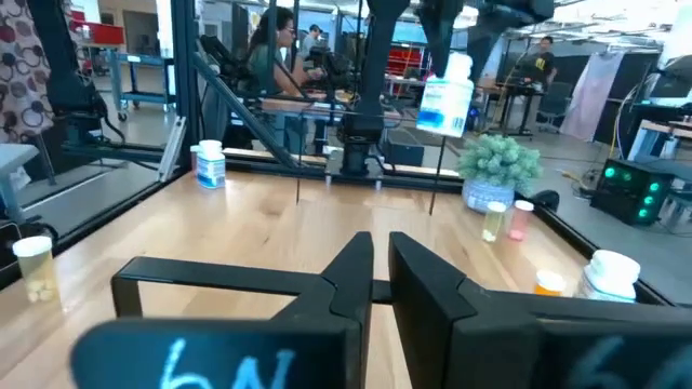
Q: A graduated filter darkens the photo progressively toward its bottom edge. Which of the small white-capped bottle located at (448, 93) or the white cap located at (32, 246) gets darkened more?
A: the white cap
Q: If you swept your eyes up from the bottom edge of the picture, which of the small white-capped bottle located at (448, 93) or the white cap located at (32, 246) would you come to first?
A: the white cap
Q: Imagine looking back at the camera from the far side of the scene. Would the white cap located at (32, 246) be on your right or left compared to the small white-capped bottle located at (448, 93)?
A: right
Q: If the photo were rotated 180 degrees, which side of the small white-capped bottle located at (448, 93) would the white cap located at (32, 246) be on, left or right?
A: right
